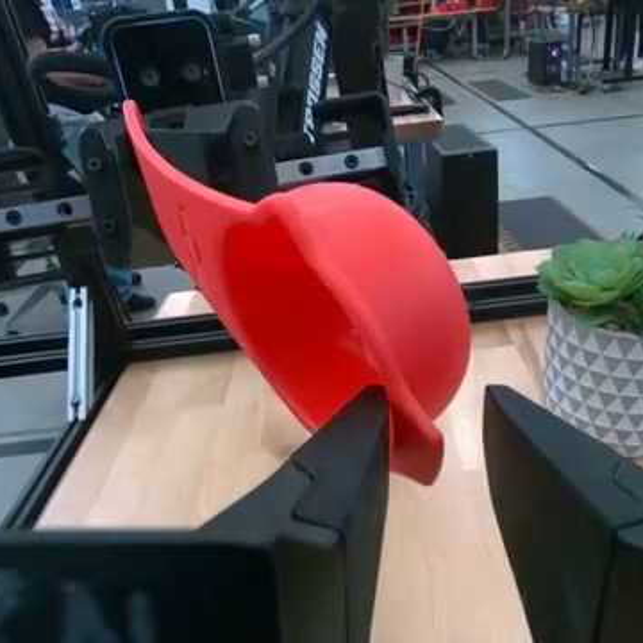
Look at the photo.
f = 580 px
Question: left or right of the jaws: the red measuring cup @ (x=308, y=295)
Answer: left

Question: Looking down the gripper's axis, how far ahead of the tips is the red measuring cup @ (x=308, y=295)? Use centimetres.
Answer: about 4 centimetres

